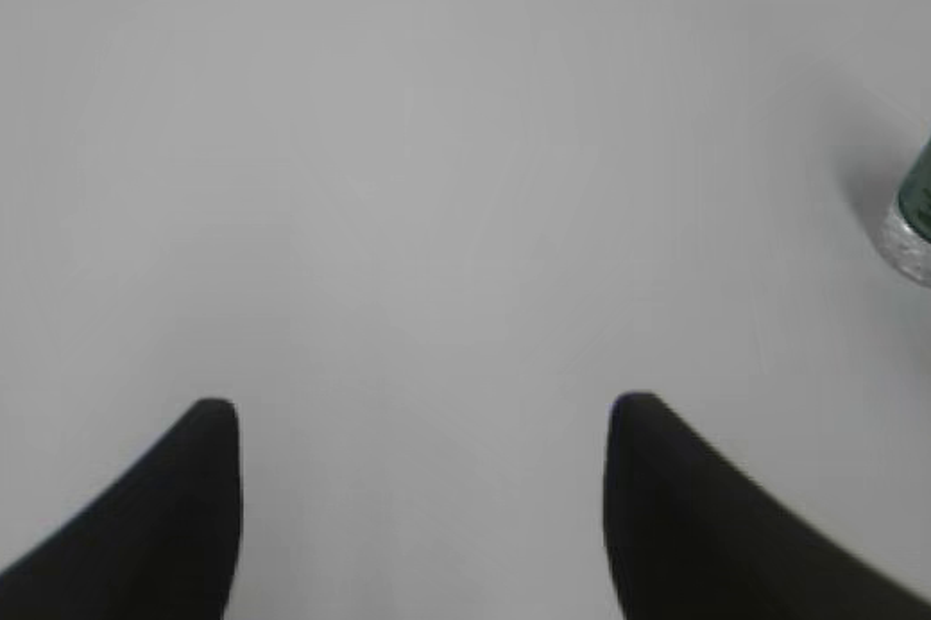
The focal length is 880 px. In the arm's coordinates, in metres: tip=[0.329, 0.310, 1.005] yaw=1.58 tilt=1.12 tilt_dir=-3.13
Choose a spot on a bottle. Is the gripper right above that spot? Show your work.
Bottle: pixel (928, 239)
Where the gripper would land: below the picture
Offset right in the picture ~ 0.261 m
Offset up in the picture ~ 0.240 m
Picture right, in the arm's axes = (cos(yaw), sin(yaw)) = (cos(1.58), sin(1.58)) = (-0.009, 1.000)
Picture up, in the arm's axes = (-sin(yaw), cos(yaw)) = (-1.000, -0.009)
Move = offset right * picture right + offset up * picture up = 0.261 * (-0.009, 1.000) + 0.240 * (-1.000, -0.009) = (-0.242, 0.259) m
Target = tip + move = (0.329, 0.310) + (-0.242, 0.259) = (0.087, 0.569) m
Distance to move = sqrt((-0.242)**2 + 0.259**2) = 0.354 m
Lined up (within 0.02 m)? 0.354 >= 0.02, so no
